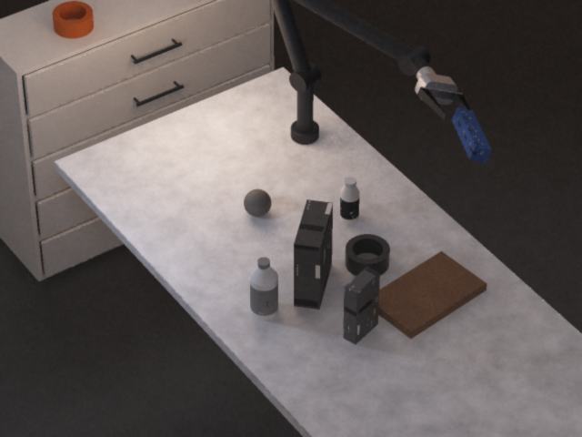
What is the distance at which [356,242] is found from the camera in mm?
5251

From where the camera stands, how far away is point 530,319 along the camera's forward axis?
5.112m

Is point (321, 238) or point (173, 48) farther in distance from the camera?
point (173, 48)

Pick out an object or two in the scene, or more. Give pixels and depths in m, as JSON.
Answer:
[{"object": "box", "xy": [361, 305], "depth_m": 4.980}]

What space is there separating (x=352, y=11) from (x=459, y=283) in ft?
7.456

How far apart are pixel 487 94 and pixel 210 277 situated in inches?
77.42

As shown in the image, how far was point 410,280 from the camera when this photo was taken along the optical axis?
5.178 meters

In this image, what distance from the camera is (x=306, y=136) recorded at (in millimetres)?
5589

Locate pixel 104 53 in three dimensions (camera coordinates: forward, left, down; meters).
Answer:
(5.862, 0.518, -0.457)

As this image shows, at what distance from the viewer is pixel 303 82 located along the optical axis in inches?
215.45

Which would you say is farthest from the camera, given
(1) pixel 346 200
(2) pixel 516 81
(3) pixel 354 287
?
(2) pixel 516 81

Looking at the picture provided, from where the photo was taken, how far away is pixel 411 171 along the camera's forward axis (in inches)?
260.55

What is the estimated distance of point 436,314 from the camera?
508.9 cm

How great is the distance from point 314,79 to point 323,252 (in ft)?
2.017

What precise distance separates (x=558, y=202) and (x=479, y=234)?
0.293 metres

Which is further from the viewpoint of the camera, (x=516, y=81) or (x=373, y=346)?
(x=516, y=81)

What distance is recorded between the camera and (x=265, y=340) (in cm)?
505.6

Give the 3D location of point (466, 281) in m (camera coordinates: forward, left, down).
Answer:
(5.176, -0.428, 0.155)
